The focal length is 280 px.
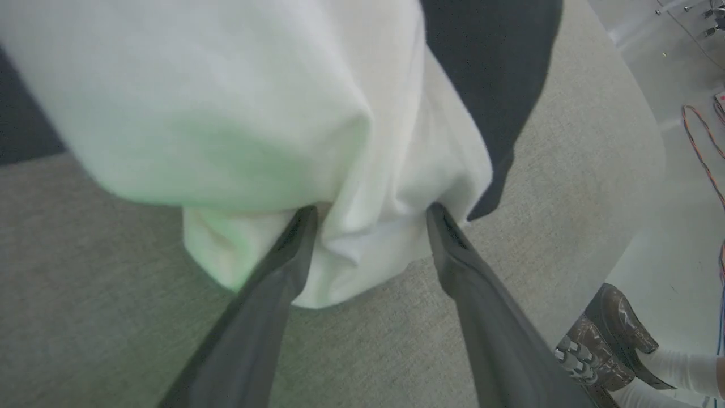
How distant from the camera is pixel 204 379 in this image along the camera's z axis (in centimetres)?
5.2

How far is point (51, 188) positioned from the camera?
0.291 feet

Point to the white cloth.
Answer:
[254,113]
